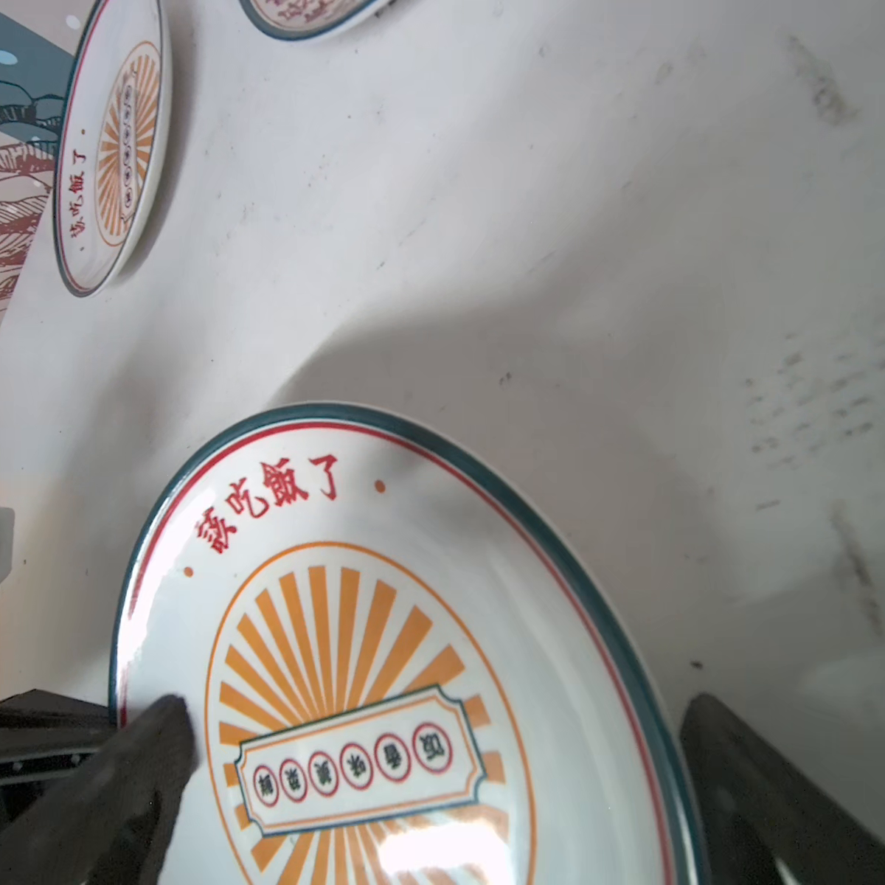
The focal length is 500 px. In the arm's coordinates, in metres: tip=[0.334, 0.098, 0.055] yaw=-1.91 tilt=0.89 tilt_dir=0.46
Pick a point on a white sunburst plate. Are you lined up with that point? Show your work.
White sunburst plate: at (382, 634)
Where the gripper would land, going straight down: (507, 678)
Error right in the image: about -0.040 m
Error up in the image: about 0.003 m
Image right, in the arm's axes = (cos(yaw), sin(yaw)) = (cos(-1.91), sin(-1.91)) = (-0.333, -0.943)
Image up, in the arm's axes = (-sin(yaw), cos(yaw)) = (0.943, -0.333)
Move = error right * image right + error up * image up = -0.040 * (-0.333, -0.943) + 0.003 * (0.943, -0.333) = (0.016, 0.037) m
Target = tip + move = (0.334, 0.098) + (0.016, 0.037) = (0.350, 0.135) m
Length of the move = sqrt(0.016^2 + 0.037^2) = 0.040 m
Lined up (within 0.02 m)? 0.040 >= 0.02, so no
